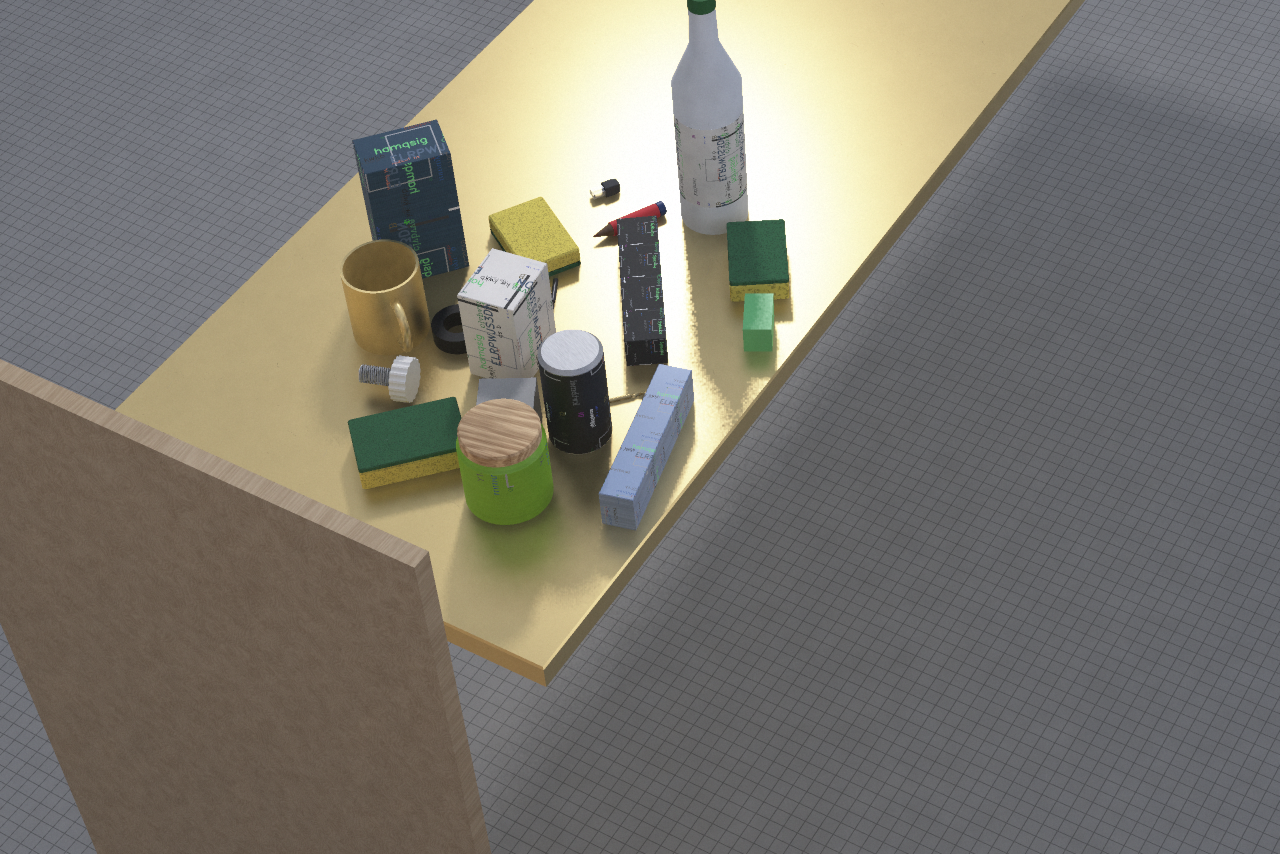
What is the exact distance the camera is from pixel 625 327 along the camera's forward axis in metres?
2.513

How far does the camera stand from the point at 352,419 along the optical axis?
2.455m

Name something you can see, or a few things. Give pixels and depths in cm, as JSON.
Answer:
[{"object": "jar", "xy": [504, 462], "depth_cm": 231.4}]

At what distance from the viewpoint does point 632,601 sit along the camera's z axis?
341.4 cm

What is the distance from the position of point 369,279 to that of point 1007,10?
87.5cm

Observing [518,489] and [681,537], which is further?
[681,537]

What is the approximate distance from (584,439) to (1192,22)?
7.268ft

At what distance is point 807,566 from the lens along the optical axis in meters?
3.436

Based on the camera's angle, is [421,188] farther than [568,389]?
Yes

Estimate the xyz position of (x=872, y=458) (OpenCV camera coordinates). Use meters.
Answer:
(0.348, 0.047, 3.572)

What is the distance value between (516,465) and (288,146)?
78.39 inches

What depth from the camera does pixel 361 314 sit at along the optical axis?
2527 millimetres

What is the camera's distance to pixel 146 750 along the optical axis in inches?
99.38

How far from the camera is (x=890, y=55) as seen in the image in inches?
112.44

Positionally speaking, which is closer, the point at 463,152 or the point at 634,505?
the point at 634,505

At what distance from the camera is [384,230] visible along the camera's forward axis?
2578mm

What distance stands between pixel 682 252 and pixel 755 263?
0.337 feet

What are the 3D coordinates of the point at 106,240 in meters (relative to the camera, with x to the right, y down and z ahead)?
(-0.902, -0.315, 4.039)
